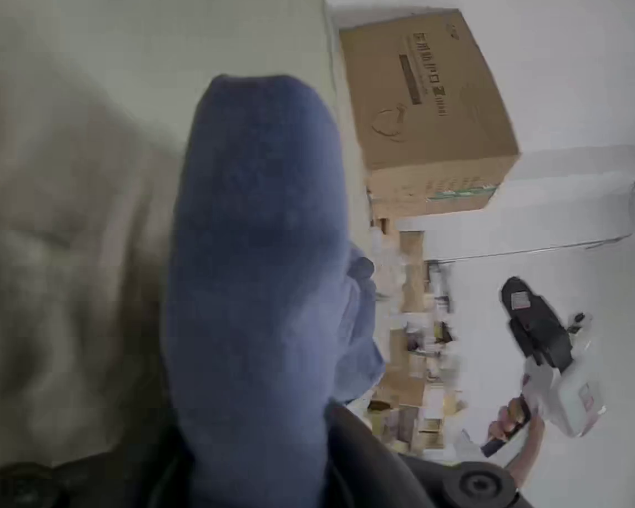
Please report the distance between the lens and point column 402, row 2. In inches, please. 33.6 inches
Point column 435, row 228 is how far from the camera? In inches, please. 115.4 inches
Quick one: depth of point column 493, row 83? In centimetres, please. 85.6 centimetres
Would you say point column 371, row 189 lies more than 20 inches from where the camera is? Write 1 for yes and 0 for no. 1
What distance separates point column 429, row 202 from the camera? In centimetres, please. 109.8 centimetres
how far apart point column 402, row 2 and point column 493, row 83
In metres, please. 0.411 metres
